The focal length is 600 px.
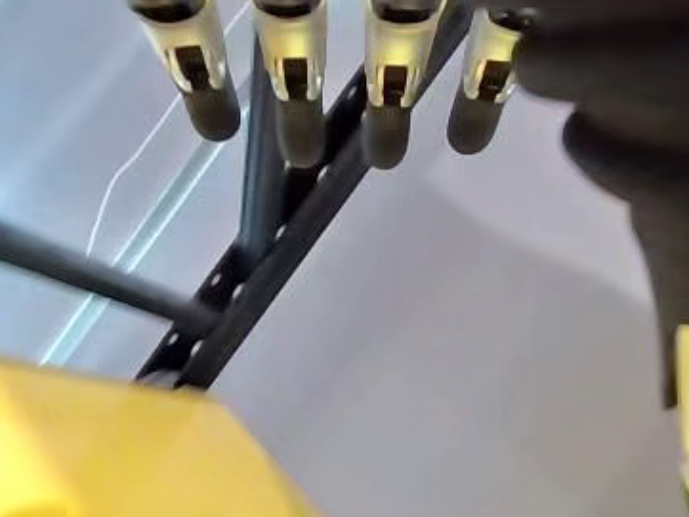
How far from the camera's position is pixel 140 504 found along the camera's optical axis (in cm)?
21.4

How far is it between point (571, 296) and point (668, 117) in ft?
1.880

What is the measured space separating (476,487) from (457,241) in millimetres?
263

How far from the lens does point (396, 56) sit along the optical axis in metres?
0.155

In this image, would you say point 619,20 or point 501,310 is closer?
point 619,20

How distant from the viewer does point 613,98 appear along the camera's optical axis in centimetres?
6.5

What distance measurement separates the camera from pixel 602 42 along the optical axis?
0.061m

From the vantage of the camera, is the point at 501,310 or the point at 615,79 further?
the point at 501,310

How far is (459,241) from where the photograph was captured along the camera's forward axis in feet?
2.197

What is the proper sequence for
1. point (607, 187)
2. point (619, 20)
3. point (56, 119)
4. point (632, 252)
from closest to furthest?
point (619, 20) → point (607, 187) → point (632, 252) → point (56, 119)

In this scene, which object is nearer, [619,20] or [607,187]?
[619,20]

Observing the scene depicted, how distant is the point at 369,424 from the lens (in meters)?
0.637

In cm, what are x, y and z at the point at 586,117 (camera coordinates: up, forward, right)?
(1.6, 7.1, 2.7)

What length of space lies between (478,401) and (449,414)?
3.2 cm

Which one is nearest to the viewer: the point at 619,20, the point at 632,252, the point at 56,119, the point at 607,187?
the point at 619,20

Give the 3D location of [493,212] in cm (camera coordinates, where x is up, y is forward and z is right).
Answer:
(4.8, 66.4, 16.2)

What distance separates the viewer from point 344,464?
2.073 feet

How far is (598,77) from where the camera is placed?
0.212 feet

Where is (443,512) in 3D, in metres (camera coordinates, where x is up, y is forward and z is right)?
(-0.253, 0.575, 0.098)

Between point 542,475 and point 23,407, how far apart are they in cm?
48.0

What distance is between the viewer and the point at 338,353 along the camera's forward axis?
2.238ft

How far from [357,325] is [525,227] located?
211 millimetres

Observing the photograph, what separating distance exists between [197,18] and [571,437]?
53.1 centimetres
